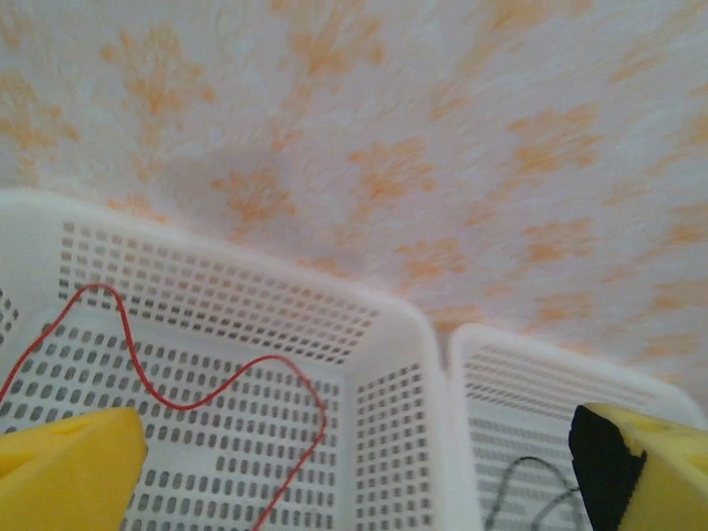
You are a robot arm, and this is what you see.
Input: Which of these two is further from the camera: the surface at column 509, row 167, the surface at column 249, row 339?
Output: The surface at column 249, row 339
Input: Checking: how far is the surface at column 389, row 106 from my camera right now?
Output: Approx. 24.1 cm
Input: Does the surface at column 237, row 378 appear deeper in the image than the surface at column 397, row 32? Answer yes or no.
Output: Yes
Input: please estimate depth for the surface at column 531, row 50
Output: Approx. 21.3 cm
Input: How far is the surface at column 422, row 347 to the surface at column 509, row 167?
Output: Approx. 16.7 cm
